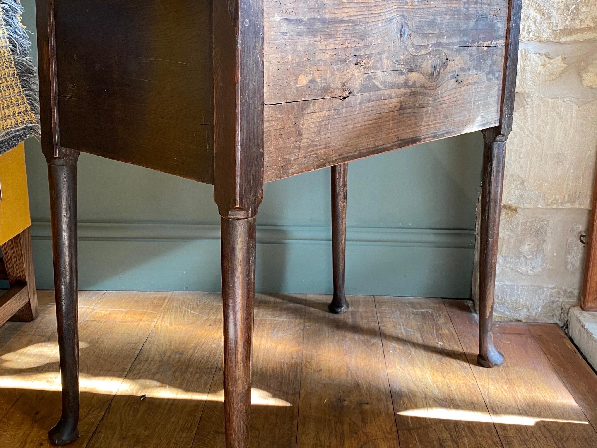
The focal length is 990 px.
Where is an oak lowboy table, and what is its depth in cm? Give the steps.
Pixel: (261, 111)
Edge pixels: (50, 186), (516, 23)
Size in pixels = √((516 − 50)² + (186 − 23)²) = 494 px
Actual size ≈ 75.6 cm
Distance from the camera = focal length × actual size ÷ size in pixels = 990 × 75.6 ÷ 494 = 151.5 cm
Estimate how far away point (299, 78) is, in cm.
145.2
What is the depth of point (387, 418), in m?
1.881
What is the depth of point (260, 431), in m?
1.831
